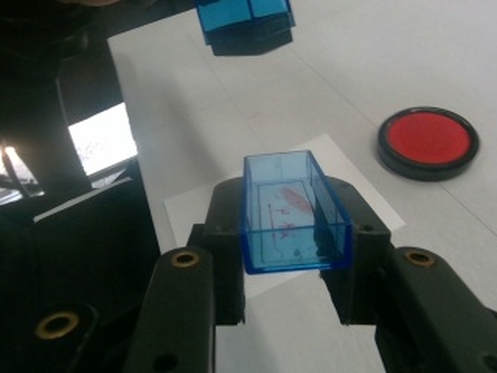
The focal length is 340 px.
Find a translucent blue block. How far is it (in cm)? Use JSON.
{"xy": [295, 223], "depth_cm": 8.4}
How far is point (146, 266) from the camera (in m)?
0.245
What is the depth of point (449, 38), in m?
0.344
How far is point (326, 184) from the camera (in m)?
0.094
